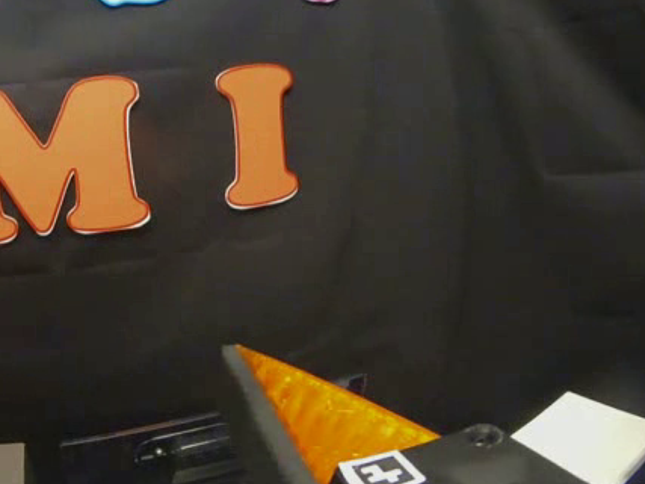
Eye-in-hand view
1. i need the depth for point <121, 362>
a) 34.4 centimeters
b) 95.8 centimeters
c) 68.0 centimeters
d) 48.3 centimeters
b)
2. Let me know the depth of point <432, 15>.
a) 171.4 centimeters
b) 118.0 centimeters
b)
3. how far away is point <49, 138> from point <121, 362>
a) 55.4 centimeters
b) 106.6 centimeters
a)
4. I'd like the distance from the camera to point <456, 55>.
a) 60.6 centimeters
b) 29.9 centimeters
c) 122.7 centimeters
c)
5. Which is the more distant of point <49, 138> and point <333, 148>?
a) point <49, 138>
b) point <333, 148>
b)
6. Is point <304, 46> at less than 47 centimeters from the camera?
a) Yes
b) No
b)
7. At what distance from the camera does point <70, 123> appear?
a) 113.1 centimeters
b) 163.0 centimeters
c) 54.5 centimeters
d) 78.5 centimeters
d)
